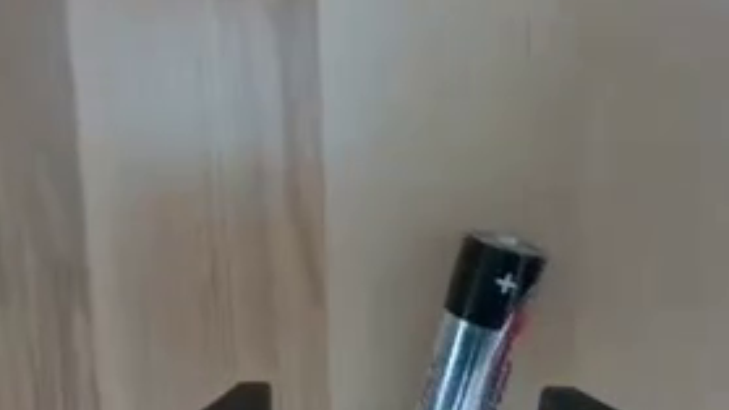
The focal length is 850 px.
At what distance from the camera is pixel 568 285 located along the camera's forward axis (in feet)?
0.492

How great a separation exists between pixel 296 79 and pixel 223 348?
0.165 feet

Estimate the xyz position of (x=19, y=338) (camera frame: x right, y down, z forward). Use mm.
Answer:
(-65, 25, 155)

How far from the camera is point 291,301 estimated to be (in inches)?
6.00

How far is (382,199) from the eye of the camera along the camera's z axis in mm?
149

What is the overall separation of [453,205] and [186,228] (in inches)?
1.87

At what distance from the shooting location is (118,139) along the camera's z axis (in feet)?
0.491

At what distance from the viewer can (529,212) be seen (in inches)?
5.85

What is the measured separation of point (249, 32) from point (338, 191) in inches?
1.22

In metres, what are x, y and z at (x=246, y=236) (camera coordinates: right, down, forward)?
(-0.021, 0.006, 0.151)

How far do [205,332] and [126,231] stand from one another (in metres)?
0.023

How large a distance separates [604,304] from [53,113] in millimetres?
103

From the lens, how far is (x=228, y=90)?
0.148 meters

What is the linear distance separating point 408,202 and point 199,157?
38 millimetres

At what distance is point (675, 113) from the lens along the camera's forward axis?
14.6 cm

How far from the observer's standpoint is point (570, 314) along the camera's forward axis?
151 millimetres

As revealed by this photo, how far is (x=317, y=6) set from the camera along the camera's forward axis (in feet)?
0.478

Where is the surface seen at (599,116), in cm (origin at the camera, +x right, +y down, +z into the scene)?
(3.9, -1.5, 14.6)
